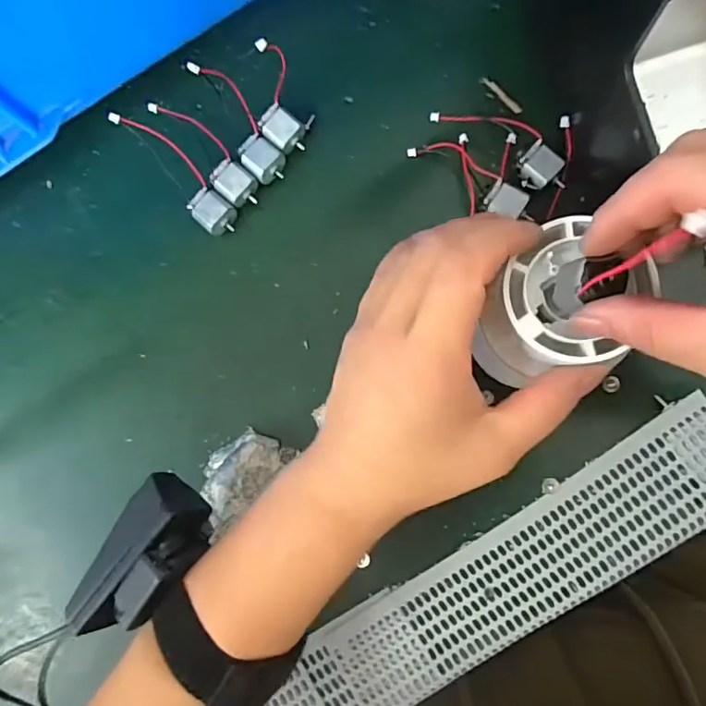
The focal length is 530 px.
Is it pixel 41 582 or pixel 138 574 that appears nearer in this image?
pixel 138 574

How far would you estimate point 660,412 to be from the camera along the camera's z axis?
261 mm

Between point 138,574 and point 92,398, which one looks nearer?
point 138,574

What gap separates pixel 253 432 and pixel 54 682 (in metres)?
0.185

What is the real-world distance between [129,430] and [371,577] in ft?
0.524

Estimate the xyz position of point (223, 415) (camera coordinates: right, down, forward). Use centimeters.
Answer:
(-7.3, 3.5, 29.8)

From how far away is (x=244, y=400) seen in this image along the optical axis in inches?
11.71

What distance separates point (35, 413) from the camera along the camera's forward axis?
311 millimetres

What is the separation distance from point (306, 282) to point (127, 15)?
0.162 m

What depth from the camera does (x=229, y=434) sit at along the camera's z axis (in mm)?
296

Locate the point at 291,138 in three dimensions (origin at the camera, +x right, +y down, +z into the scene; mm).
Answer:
(-34, -119, 292)

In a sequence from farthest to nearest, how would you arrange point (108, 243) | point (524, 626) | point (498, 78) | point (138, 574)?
point (108, 243), point (498, 78), point (524, 626), point (138, 574)

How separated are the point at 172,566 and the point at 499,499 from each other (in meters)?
0.159

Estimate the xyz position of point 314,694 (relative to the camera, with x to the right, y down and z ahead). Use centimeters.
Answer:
(-2.0, 17.5, 27.0)

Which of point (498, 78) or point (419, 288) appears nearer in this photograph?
point (419, 288)

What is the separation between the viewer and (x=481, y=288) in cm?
17.4

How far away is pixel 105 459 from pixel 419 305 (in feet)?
0.723

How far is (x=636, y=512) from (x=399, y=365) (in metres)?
0.160

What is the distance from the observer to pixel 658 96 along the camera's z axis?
198mm

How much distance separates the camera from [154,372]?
12.04 inches

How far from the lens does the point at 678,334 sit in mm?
156

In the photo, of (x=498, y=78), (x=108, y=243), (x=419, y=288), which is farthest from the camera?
(x=108, y=243)

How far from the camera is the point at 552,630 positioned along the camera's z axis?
0.310m
